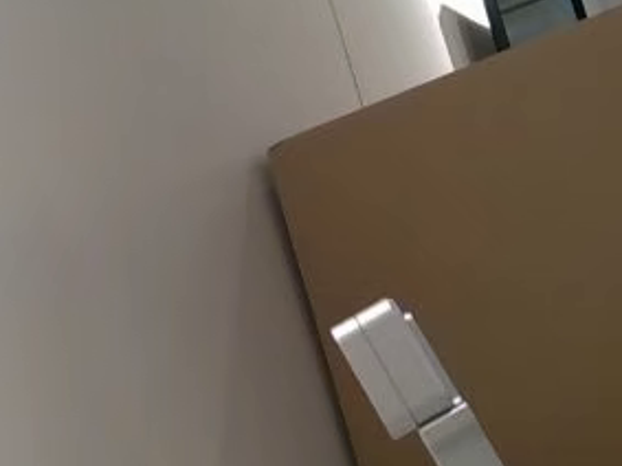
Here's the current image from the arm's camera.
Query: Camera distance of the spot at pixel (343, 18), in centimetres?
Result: 144.8 cm.
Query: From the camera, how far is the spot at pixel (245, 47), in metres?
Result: 1.115 m.
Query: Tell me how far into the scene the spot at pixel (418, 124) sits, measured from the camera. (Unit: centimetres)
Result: 100.3 cm.
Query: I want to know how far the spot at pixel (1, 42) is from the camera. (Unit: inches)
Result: 27.9 in.
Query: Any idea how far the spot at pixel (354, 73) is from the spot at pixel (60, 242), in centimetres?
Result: 82.5 cm.
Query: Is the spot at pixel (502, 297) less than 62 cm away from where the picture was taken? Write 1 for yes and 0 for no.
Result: 0
